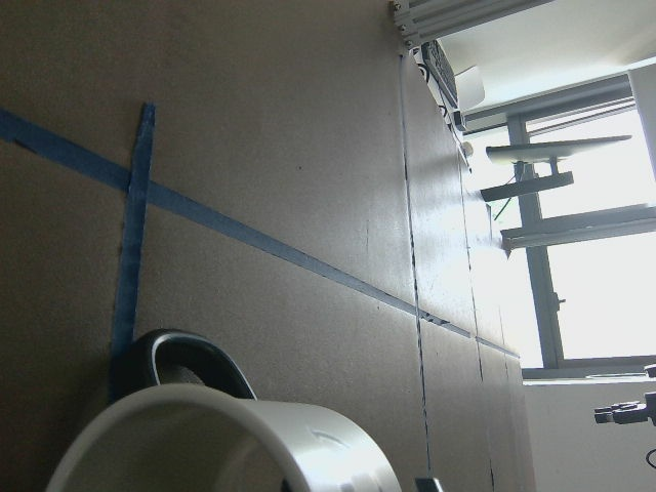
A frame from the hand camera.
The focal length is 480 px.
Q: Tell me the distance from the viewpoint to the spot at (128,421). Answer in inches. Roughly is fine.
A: 6 inches
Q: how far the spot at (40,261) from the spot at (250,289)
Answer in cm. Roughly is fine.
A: 11 centimeters
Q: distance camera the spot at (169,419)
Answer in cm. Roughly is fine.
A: 15 centimeters
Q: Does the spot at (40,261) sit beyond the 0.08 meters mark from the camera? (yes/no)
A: yes
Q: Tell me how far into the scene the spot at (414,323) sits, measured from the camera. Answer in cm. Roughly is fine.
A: 52 centimeters
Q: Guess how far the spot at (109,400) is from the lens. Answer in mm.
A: 166 millimeters
